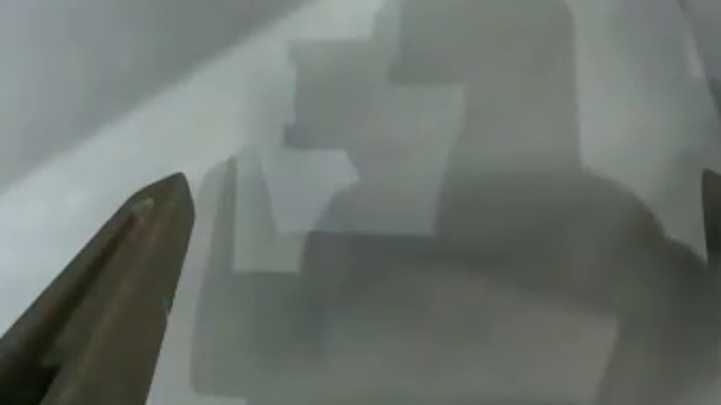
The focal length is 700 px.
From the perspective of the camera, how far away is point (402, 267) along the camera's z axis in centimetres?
14.1

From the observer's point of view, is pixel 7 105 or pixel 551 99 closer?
pixel 551 99

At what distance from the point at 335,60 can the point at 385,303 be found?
55 millimetres

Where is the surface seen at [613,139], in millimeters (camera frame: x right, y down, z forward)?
(51, -13, 138)

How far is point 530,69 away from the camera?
0.146 meters

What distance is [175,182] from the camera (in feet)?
0.402

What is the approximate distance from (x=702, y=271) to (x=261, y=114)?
0.319ft

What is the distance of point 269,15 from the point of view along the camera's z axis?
16.2 centimetres

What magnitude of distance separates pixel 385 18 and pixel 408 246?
52 millimetres

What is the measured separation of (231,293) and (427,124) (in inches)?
2.13

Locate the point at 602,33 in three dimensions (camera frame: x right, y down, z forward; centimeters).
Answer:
(5.1, -3.6, 14.4)

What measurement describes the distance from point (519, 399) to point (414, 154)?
0.054m

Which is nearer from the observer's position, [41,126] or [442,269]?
[442,269]

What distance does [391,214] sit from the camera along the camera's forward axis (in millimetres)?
144

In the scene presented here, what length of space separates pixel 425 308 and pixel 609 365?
0.122 ft

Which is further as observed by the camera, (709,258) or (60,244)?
(60,244)

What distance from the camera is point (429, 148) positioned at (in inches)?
5.75

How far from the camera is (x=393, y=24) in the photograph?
6.09 inches

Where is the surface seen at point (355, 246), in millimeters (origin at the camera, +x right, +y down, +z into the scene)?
(-1, 9, 144)

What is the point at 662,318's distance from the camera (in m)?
0.128

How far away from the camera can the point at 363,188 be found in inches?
5.78
